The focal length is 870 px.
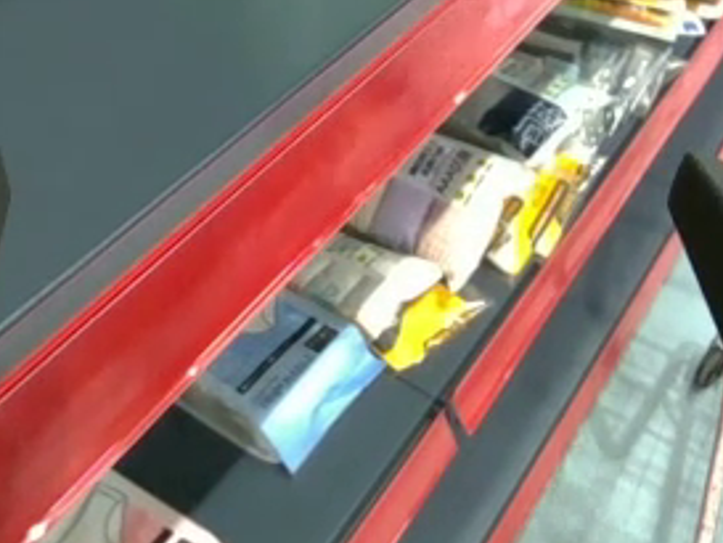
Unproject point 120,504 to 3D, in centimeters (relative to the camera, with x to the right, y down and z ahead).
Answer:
(-16.1, 15.4, 57.7)

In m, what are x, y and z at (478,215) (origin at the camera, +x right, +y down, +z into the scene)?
(0.099, -0.049, 0.771)

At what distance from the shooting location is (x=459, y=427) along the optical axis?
0.727 meters

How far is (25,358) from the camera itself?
0.218 meters

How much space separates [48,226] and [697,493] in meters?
1.181

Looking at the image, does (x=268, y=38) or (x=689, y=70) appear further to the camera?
(x=689, y=70)

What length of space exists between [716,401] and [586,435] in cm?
21.5

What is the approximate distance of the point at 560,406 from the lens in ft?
3.799

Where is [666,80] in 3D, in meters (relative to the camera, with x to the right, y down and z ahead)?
(0.341, -0.217, 1.013)

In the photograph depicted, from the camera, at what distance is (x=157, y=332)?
25.0 cm

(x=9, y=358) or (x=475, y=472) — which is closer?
(x=9, y=358)

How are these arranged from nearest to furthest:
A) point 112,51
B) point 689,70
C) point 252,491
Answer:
point 112,51, point 252,491, point 689,70

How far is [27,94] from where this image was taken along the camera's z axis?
285 mm

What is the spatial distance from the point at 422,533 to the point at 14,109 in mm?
849

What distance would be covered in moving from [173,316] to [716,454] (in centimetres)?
105.2

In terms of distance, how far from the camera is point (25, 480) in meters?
0.221

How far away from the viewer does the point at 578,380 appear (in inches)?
46.62

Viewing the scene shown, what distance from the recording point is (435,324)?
752 millimetres

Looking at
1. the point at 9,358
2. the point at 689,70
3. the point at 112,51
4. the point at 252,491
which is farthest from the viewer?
the point at 689,70

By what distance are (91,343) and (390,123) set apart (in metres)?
0.146

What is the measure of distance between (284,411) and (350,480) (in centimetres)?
7.3

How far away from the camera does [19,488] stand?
22.0 cm

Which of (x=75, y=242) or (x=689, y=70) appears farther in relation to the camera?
(x=689, y=70)
